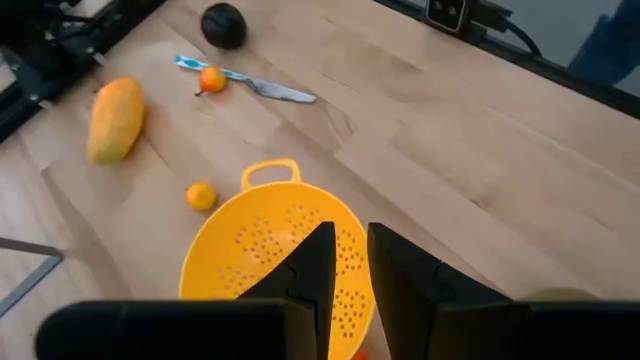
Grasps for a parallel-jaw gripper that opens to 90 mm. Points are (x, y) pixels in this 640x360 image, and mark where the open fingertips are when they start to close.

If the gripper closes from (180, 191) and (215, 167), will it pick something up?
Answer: No

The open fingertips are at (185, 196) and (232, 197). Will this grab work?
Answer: Yes

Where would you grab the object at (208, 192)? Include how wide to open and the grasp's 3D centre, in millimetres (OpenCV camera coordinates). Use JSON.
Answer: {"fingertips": [[184, 202], [232, 198]], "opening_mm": 59, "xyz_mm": [-123, 19, 347]}

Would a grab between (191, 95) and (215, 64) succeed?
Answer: No

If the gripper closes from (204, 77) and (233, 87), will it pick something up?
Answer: Yes

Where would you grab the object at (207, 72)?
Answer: [[205, 101], [229, 68]]

